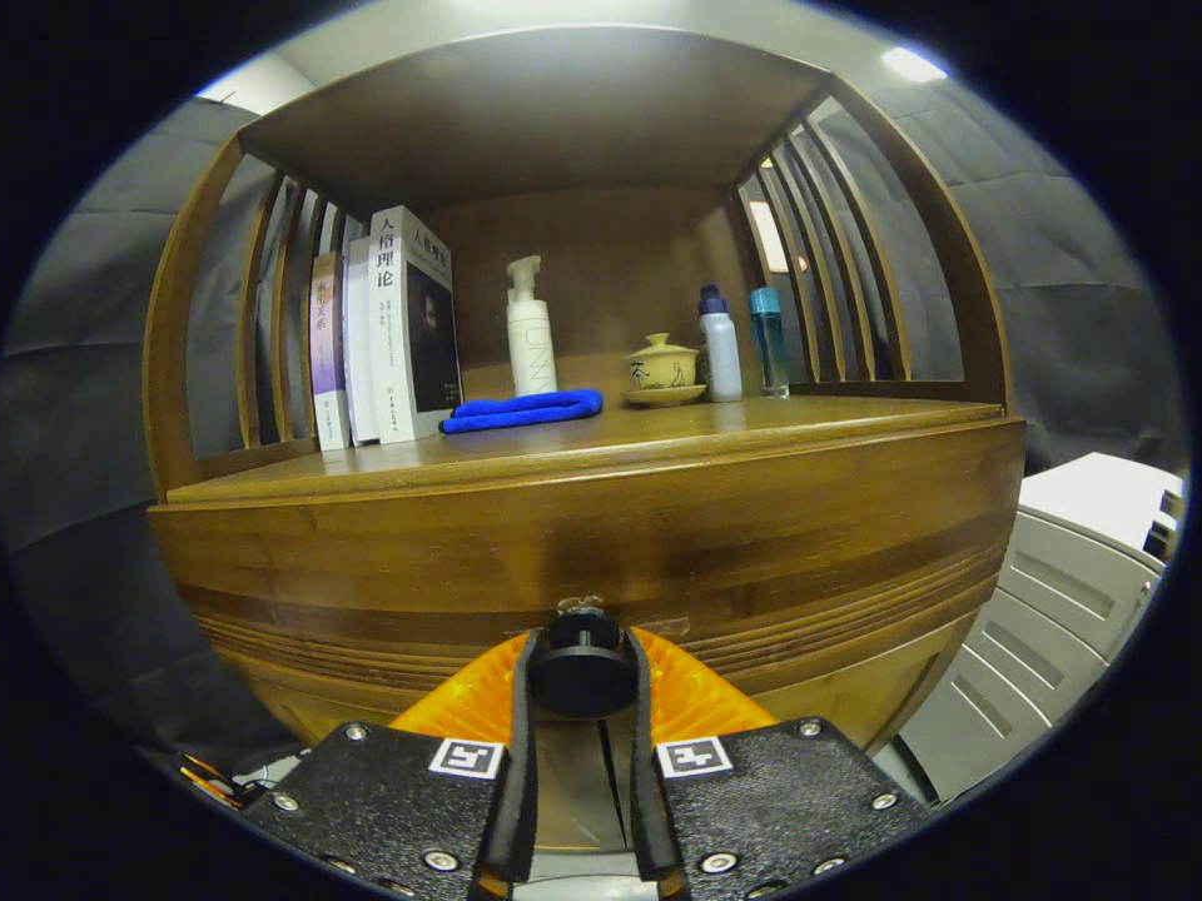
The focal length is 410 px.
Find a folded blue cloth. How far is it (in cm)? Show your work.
Location: (522, 409)
Opposite edges: (446, 419), (602, 401)
Size in pixels = sqrt((602 - 446)^2 + (419 - 401)^2) = 157 px
True size: about 14.2 cm
Depth = focal length * true size / size in pixels = 410 * 14.2 / 157 = 37.1 cm
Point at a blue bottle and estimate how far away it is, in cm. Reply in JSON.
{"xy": [769, 341], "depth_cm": 40.3}
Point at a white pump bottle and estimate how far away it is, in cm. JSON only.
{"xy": [531, 328], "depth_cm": 38.0}
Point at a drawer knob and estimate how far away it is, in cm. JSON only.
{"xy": [581, 676], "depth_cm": 11.8}
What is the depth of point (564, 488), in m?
0.147
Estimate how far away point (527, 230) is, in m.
0.454
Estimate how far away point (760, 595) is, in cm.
15.3
